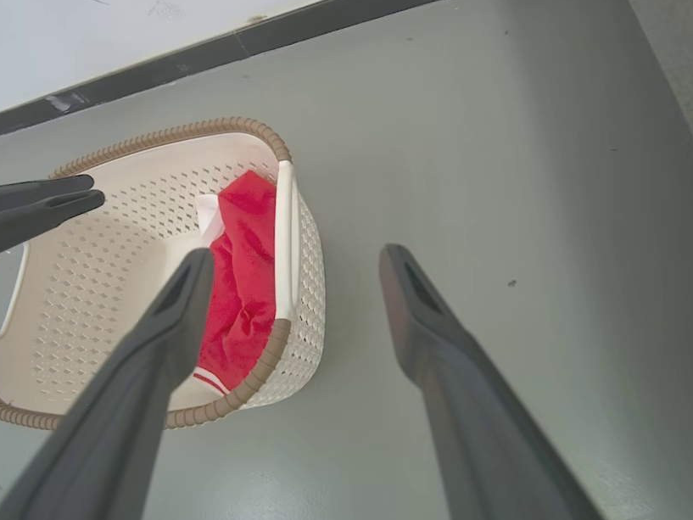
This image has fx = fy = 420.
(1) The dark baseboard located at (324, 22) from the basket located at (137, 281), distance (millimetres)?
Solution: Approx. 397 millimetres.
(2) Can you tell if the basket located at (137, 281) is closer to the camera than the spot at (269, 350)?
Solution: Nope.
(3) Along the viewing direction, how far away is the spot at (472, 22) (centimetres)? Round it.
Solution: Approx. 48 centimetres.
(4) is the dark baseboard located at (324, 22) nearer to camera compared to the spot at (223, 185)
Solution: Nope.
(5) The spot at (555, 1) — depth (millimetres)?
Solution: Approx. 462 millimetres.
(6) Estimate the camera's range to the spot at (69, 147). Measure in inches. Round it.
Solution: Approx. 24 inches.
